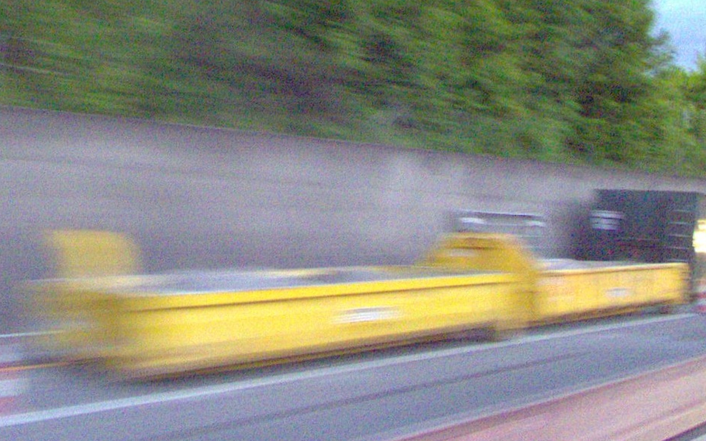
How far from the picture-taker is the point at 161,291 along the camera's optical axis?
674 centimetres

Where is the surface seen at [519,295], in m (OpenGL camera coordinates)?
(2.61, -1.16, -12.50)

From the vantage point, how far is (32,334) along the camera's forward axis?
30.5 ft

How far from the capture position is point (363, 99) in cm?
1769

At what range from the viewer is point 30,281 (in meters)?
9.54

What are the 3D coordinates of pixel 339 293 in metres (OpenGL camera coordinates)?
(-0.16, -0.79, -8.46)

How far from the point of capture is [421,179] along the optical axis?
1604 cm

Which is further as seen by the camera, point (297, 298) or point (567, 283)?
point (567, 283)

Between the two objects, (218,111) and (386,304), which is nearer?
(386,304)

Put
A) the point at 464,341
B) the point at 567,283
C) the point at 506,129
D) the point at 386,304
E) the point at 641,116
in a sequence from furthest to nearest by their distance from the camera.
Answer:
the point at 641,116 → the point at 506,129 → the point at 567,283 → the point at 464,341 → the point at 386,304

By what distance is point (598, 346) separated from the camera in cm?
1080

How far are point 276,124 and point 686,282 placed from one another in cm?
886

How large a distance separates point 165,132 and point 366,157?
4626 millimetres

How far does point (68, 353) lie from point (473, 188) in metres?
11.4

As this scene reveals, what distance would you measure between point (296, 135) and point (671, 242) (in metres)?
10.4

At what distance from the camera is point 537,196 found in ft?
64.5

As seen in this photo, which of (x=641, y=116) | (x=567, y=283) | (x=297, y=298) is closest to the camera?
(x=297, y=298)

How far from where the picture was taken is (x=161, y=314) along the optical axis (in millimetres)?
6712

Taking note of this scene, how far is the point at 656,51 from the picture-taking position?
27.9 meters

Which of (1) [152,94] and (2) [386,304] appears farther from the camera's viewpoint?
(1) [152,94]

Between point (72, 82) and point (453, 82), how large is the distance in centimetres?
1239

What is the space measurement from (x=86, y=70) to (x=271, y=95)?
403cm

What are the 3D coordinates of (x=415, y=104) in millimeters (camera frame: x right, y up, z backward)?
(1510, 2813, -19428)
